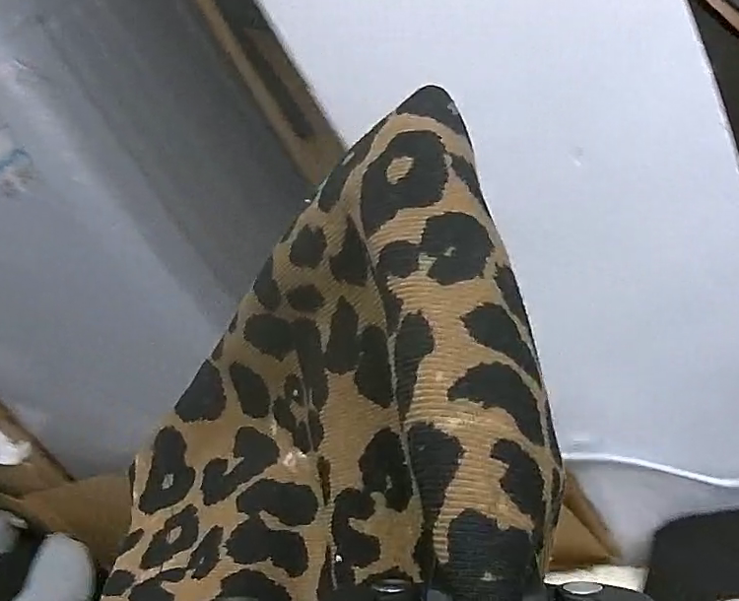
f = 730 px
How far does the surface at (469, 99) sit from the surface at (43, 165)? (Unit: mm) Use a full sentence.
The Euclidean distance from the surface at (43, 165) to the surface at (469, 99) measures 456mm.
Report the depth difference of the surface at (43, 165) with respect to the surface at (289, 47). (Unit: mm) Use a full sentence.
The camera's distance to the surface at (43, 165) is greater than its distance to the surface at (289, 47) by 220mm.
distance camera the surface at (583, 142)
(Unit: mm) Use a full sentence.
From the lens, the surface at (583, 142) is about 459mm away.
From the camera, how far is the surface at (168, 358)? (Unit: mm) Use a full sentence.
The surface at (168, 358) is at a depth of 804mm.
Between the surface at (583, 142) and the surface at (168, 358), how far is it? (Unit: mm) Use a full sentence.
A straight line from the surface at (168, 358) to the surface at (583, 142) would be 527mm long.
Measure the surface at (289, 47) to the surface at (322, 22), straight line. (Unit: mm) Use a full sentence.
The surface at (289, 47) and the surface at (322, 22) sit about 30mm from each other.
So how much further back is the surface at (469, 99) than the surface at (472, 529), then? (Unit: mm) Use a full sentence.
The depth gap between the surface at (472, 529) and the farther surface at (469, 99) is 353mm.
